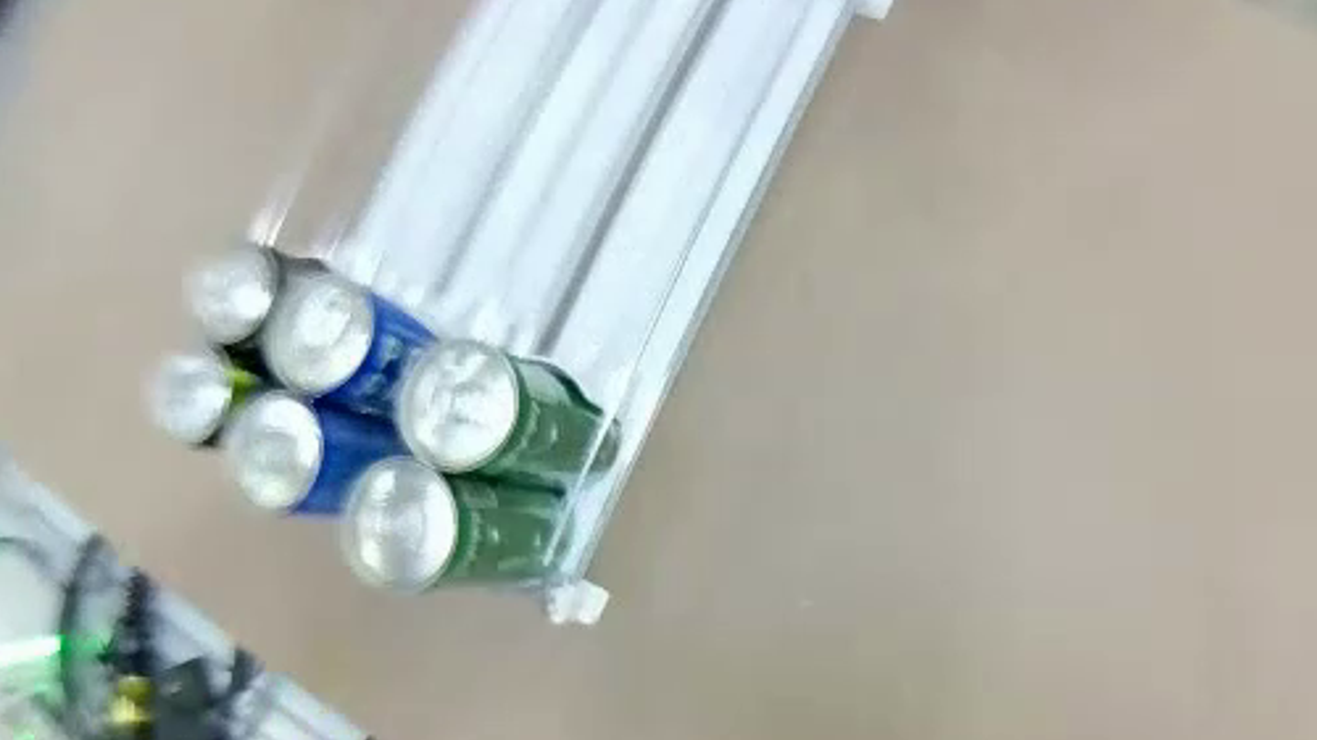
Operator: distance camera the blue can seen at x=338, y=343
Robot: In this image, the depth of the blue can seen at x=338, y=343 is roughly 14.7 inches.
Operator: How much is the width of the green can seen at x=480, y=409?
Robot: To fit around the green can seen at x=480, y=409, the fingers should spread 1.9 inches.
